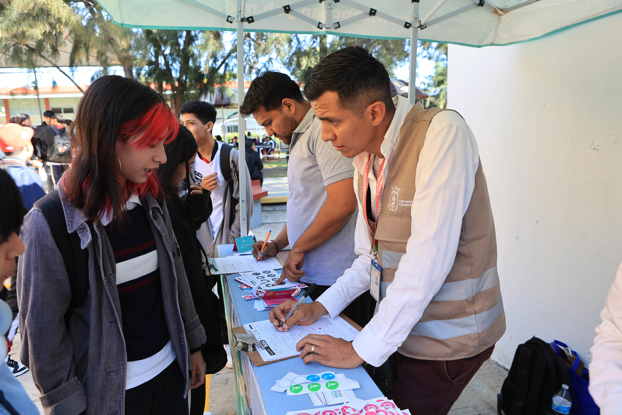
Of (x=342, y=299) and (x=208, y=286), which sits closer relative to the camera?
(x=342, y=299)

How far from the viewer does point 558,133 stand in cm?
240

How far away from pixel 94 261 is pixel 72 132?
1.25 ft

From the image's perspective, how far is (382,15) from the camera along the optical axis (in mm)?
2738

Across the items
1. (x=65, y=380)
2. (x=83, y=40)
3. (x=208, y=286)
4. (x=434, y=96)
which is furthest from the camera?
(x=434, y=96)

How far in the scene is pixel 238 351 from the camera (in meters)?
1.70

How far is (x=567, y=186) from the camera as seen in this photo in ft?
7.73

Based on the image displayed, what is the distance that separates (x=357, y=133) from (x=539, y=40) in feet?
6.44

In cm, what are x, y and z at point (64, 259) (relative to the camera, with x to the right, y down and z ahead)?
(-65, 14, 102)

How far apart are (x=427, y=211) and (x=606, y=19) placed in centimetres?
191

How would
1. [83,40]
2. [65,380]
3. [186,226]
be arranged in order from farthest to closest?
1. [83,40]
2. [186,226]
3. [65,380]

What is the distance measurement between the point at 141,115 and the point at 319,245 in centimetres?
105

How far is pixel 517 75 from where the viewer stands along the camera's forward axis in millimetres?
2674

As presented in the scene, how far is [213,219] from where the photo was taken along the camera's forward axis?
3.34 meters

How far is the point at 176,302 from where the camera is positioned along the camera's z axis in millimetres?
1311

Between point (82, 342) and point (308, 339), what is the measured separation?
2.14ft

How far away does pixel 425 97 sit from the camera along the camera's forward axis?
11328mm

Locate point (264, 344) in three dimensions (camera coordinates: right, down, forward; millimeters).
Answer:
(-152, 452, 1272)

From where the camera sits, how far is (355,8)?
2734mm

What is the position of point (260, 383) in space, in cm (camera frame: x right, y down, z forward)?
(-14, 49, 108)

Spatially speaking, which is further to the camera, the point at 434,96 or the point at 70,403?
the point at 434,96

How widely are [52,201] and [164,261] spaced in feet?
1.26

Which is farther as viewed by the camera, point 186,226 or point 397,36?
point 397,36
